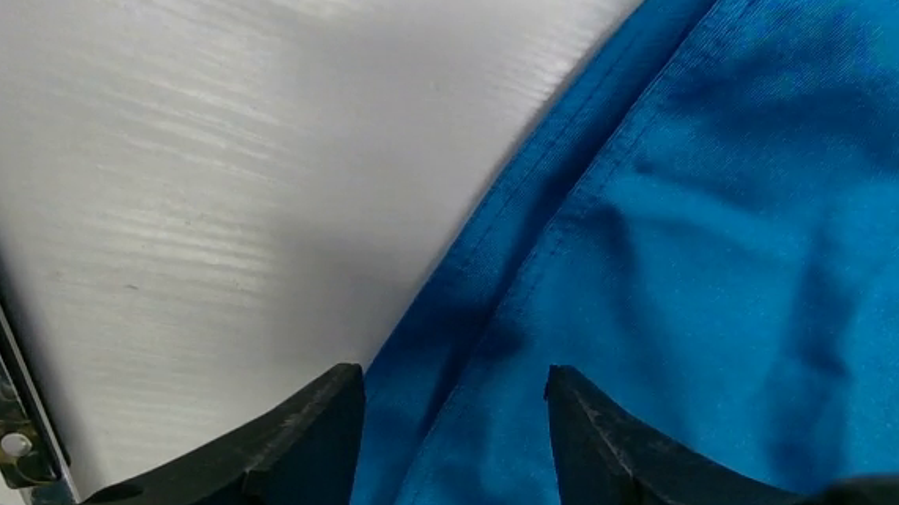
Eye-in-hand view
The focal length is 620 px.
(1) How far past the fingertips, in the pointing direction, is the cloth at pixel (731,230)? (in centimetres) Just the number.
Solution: 3.7
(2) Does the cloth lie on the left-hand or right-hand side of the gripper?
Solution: right
